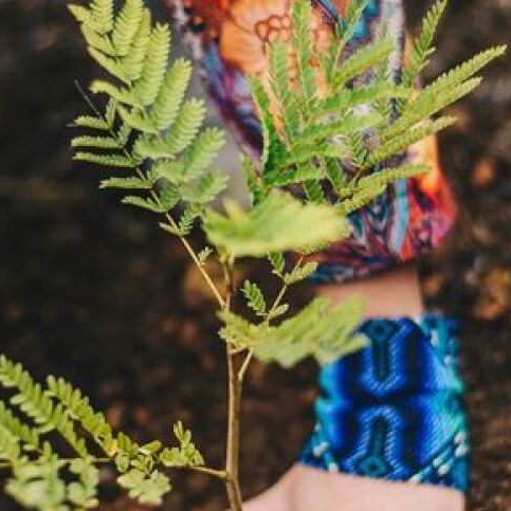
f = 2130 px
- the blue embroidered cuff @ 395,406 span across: 6.9 centimetres
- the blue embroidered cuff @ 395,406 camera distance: 90.9 centimetres
